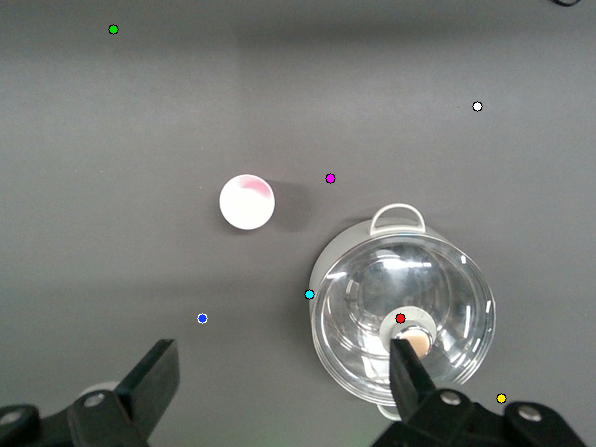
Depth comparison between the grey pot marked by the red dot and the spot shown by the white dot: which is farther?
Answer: spot shown by the white dot
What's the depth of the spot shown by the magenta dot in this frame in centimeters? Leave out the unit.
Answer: 57.5
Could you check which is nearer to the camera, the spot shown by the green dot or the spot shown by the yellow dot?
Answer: spot shown by the green dot
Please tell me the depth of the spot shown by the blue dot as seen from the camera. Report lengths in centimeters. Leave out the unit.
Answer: 62.0
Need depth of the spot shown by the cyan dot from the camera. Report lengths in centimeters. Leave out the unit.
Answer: 56.6
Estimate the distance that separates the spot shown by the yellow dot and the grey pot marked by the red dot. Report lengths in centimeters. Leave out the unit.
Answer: 36.4
